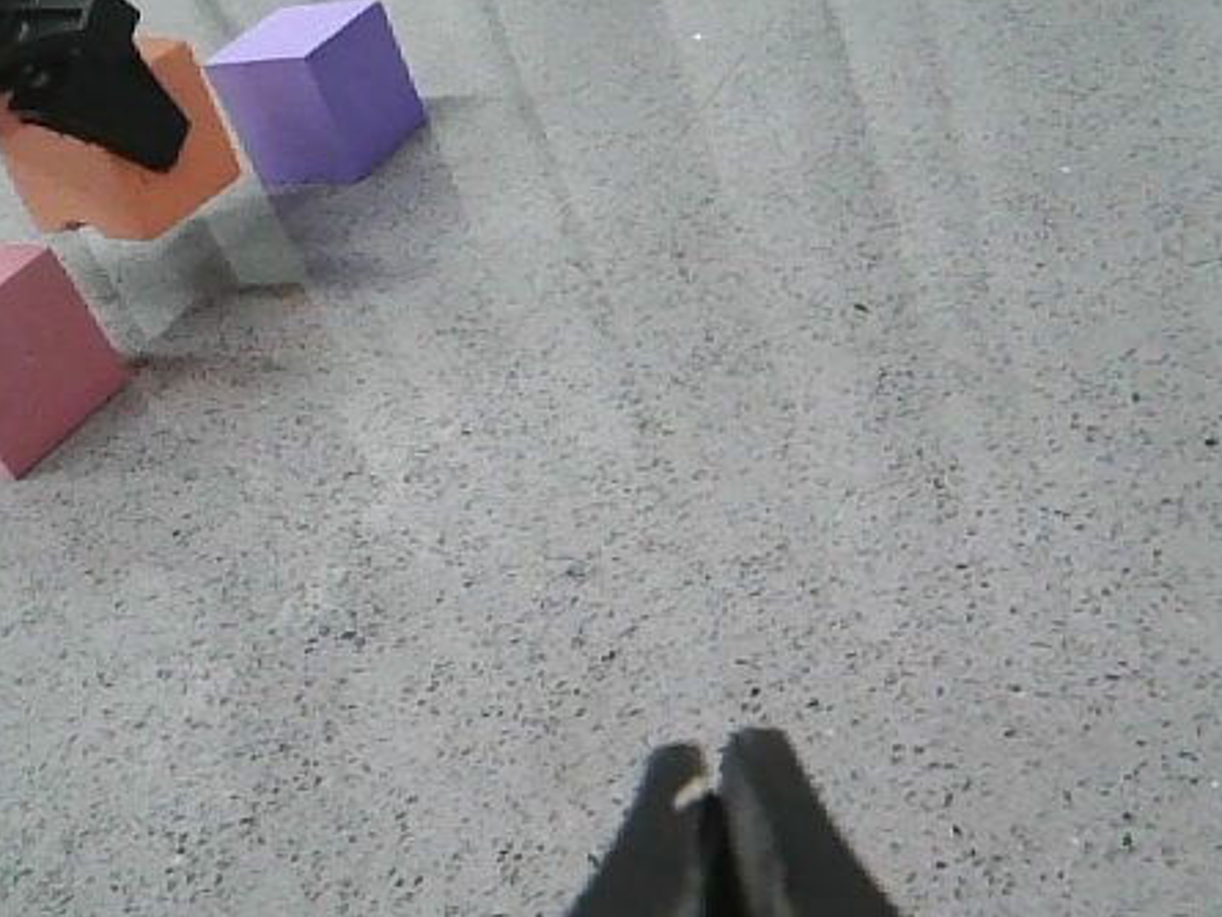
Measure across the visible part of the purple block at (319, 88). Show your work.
Actual span ~ 8.2 cm
Endpoints: (280, 10), (363, 177)
Apparent span = sqrt((363 - 280)**2 + (177 - 10)**2) = 186 px
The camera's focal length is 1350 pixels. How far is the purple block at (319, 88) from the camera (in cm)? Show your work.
Depth = focal length * actual span / apparent span = 1350 * 8.2 / 186 = 59.5 cm
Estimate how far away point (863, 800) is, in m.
0.285
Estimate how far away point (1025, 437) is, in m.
0.362
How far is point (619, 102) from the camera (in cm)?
59.9
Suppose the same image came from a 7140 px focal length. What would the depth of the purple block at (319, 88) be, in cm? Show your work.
Depth = focal length * actual span / apparent span = 7140 * 8.2 / 186 = 314.8 cm
